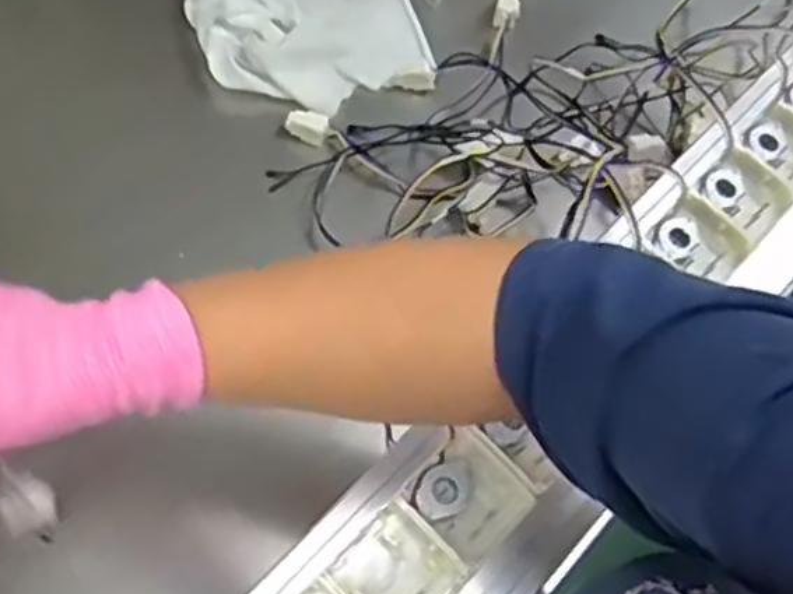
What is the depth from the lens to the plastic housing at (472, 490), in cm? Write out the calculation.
Edge pixels: (432, 433), (519, 522)
Physical size across the view ≈ 6.3 cm
Size in pixels = √((519 − 432)² + (522 − 433)²) = 124 px
Focal length ≈ 900 px
Depth = focal length × physical size ÷ size in pixels = 900 × 6.3 ÷ 124 = 45.7 cm
